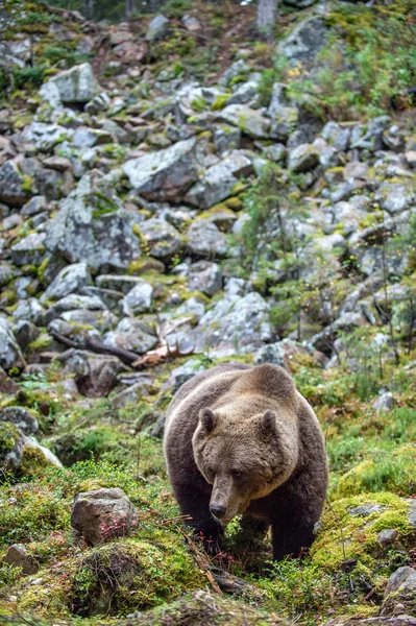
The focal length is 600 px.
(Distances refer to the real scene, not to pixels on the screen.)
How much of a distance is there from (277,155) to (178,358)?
30.8ft

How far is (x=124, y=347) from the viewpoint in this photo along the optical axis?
14.2 meters

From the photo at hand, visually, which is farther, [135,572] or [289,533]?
[289,533]

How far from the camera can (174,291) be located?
649 inches

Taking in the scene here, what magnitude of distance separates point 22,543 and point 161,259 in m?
13.7

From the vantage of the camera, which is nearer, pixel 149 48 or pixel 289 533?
pixel 289 533

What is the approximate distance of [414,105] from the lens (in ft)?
63.0

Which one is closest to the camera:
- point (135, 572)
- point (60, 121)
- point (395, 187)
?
point (135, 572)

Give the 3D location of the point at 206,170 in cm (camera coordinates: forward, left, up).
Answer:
(2000, 3, 471)

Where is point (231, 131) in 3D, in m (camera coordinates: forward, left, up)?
(20.97, -0.83, 6.28)

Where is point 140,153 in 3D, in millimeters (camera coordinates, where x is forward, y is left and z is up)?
(21922, 2459, 5769)

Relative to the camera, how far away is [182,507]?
517 cm

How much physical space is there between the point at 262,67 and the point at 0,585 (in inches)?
985

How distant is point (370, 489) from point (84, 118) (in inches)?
849

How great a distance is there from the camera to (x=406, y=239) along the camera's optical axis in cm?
1143

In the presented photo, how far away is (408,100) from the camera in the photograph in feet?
63.0

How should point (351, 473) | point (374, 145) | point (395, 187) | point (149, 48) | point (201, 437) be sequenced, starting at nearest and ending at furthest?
point (201, 437), point (351, 473), point (395, 187), point (374, 145), point (149, 48)

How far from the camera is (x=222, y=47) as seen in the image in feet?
92.0

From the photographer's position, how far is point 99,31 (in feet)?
101

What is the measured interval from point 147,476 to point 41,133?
64.8 feet

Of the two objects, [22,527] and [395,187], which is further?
[395,187]

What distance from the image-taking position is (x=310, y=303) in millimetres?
13320

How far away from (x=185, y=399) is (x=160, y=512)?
1.38 meters
